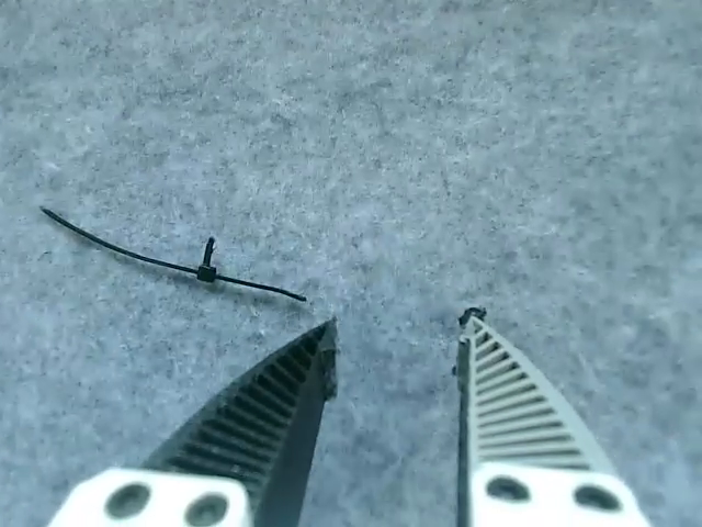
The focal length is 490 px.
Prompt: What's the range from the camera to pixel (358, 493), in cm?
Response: about 13.2 cm

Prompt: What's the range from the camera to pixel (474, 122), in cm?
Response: about 15.3 cm

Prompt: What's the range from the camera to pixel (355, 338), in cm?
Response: about 14.3 cm

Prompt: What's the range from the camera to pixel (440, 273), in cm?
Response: about 14.3 cm

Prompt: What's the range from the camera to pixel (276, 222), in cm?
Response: about 15.9 cm

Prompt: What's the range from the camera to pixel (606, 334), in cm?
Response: about 12.9 cm

